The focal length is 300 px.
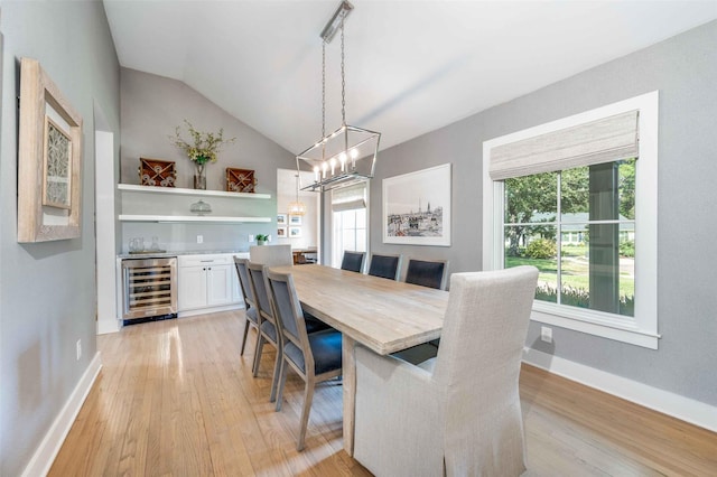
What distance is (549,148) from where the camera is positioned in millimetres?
2455

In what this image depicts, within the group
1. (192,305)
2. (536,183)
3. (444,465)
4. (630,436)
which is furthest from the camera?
(192,305)

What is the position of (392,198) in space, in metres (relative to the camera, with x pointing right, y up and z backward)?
(0.49, 0.57, -4.26)

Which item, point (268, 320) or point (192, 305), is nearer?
point (268, 320)

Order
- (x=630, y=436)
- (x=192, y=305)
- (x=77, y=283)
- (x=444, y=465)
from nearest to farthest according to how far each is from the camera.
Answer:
(x=444, y=465)
(x=630, y=436)
(x=77, y=283)
(x=192, y=305)

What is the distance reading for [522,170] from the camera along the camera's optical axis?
2.65 metres

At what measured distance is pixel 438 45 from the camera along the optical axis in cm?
247

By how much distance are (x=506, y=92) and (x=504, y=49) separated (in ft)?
1.49

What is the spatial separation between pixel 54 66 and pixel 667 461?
155 inches

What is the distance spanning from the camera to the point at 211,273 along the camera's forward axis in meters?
4.36

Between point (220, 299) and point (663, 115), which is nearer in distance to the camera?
point (663, 115)

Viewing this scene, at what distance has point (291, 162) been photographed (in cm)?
548

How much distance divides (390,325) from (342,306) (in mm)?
441

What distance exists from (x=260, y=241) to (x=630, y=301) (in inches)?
187

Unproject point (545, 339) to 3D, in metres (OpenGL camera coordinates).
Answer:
(1.59, -0.87, -2.55)

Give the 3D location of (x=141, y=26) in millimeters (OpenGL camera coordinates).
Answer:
(-2496, 2444, -3441)

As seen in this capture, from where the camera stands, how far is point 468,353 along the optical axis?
112 centimetres

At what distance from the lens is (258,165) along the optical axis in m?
5.21

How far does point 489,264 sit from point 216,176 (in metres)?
4.28

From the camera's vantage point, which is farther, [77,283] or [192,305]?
[192,305]

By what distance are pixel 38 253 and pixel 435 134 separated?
3.51m

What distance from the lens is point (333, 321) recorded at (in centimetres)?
155

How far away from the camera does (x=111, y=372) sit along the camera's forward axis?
8.32 ft
